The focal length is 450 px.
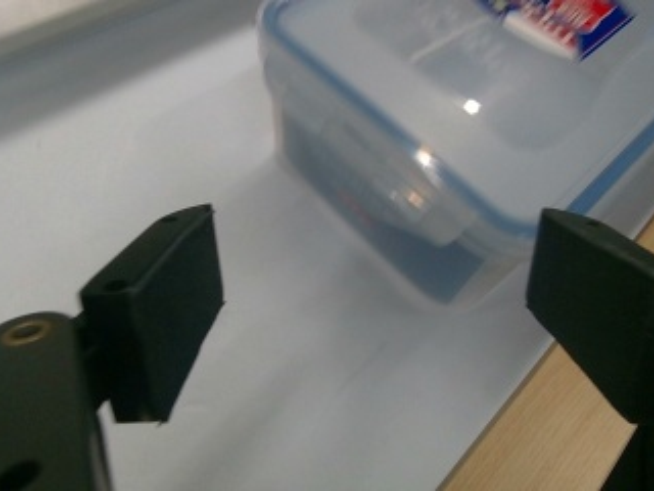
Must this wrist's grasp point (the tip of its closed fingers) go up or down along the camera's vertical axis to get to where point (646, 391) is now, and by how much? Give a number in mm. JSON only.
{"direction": "down", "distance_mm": 25}

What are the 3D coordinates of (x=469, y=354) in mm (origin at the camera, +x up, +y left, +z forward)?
(-41, -53, 164)

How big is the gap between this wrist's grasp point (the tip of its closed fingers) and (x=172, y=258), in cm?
5.1

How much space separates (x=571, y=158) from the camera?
125mm

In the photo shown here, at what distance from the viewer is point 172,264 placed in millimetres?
83

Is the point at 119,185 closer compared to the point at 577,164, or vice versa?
the point at 577,164

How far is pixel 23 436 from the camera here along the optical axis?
5.2 cm

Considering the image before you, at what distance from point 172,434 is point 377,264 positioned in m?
0.094

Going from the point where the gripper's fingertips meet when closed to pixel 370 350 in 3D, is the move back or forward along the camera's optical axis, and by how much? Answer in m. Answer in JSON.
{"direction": "forward", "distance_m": 0.051}

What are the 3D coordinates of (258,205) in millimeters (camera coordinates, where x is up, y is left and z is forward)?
(17, 28, 188)

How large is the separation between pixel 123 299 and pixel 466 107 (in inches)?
4.23

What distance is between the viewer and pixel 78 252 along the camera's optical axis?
171 mm

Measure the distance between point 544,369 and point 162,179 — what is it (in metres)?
0.176

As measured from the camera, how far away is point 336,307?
0.168 metres

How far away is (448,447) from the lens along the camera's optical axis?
148mm

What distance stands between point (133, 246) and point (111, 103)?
15.4 centimetres

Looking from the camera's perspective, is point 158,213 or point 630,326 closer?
point 630,326

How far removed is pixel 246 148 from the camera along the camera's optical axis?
0.664 ft

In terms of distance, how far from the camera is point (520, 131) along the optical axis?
128 millimetres

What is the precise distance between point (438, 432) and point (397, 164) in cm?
9.2

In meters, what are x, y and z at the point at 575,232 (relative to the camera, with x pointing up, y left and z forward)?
(0.003, -0.051, 0.088)

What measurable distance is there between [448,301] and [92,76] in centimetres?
19.4

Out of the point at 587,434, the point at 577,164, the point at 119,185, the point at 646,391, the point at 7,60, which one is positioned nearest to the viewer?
the point at 646,391

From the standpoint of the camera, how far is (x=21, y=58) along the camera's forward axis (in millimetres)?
215

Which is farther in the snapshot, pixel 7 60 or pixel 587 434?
pixel 7 60

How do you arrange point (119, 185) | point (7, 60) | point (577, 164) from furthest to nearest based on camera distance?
1. point (7, 60)
2. point (119, 185)
3. point (577, 164)

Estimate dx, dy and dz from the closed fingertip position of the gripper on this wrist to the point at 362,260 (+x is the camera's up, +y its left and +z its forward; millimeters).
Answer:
(-4, 0, 68)
